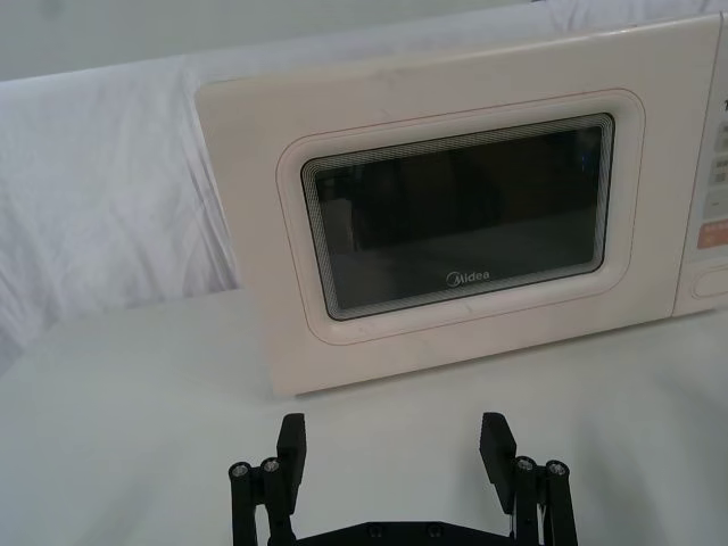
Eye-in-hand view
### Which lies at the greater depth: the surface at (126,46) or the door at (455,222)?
the surface at (126,46)

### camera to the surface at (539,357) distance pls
~393mm

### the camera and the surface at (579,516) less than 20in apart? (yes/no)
yes

